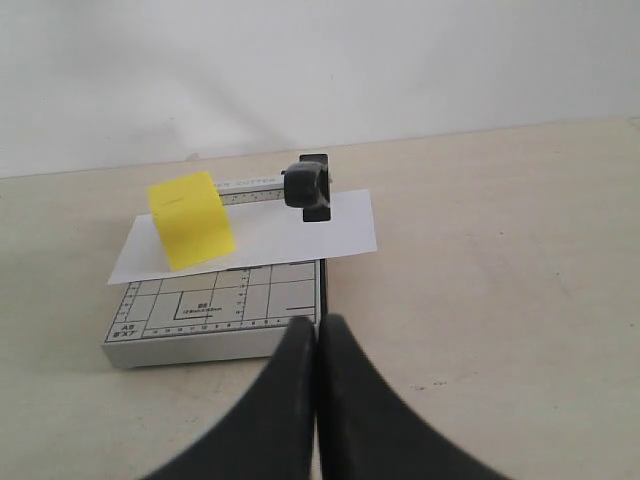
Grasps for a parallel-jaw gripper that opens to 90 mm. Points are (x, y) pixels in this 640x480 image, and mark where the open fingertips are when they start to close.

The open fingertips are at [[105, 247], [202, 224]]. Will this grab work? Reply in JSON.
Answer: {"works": false, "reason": "finger_hits_object"}

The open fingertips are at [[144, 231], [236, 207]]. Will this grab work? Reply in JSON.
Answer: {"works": true}

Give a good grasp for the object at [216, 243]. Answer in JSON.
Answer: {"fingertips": [[148, 233], [232, 206]]}

